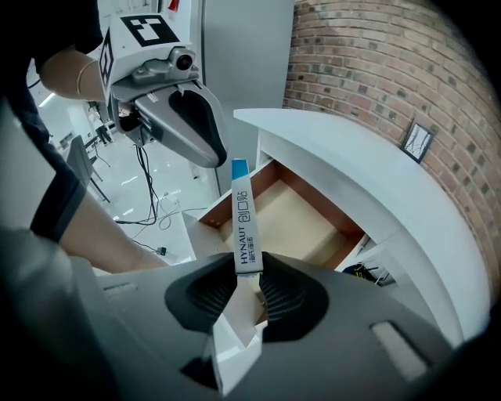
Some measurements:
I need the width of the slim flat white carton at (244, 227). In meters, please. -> I'd put it at 0.02 meters.
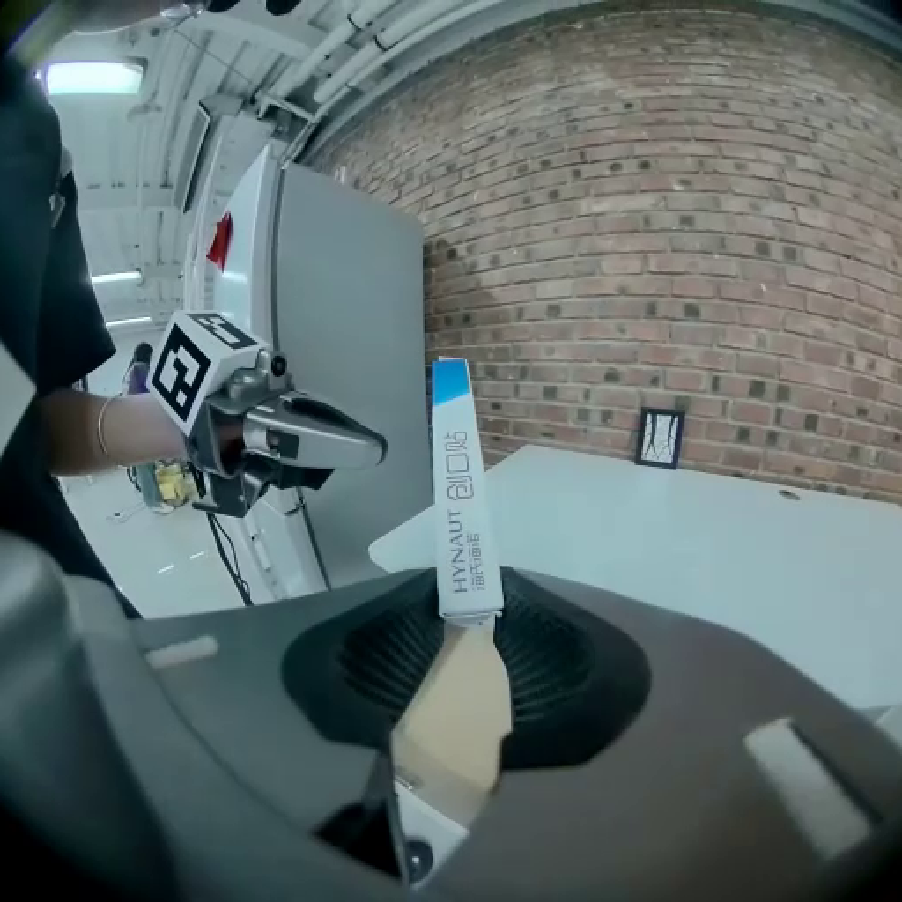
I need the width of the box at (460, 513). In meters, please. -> I'd put it at 0.02 meters.
